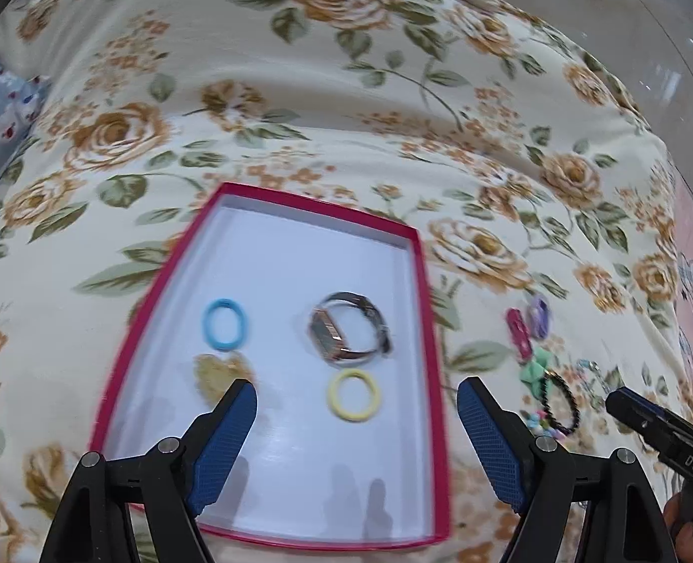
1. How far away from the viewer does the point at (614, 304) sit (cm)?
Estimated at 38 cm.
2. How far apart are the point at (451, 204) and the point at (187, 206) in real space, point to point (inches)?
approx 13 in
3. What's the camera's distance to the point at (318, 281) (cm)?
It's 27 cm away.
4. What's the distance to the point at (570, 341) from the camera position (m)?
0.29 m or so.
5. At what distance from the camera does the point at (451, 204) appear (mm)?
Maybe 404 mm.
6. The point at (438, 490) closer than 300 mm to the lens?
yes
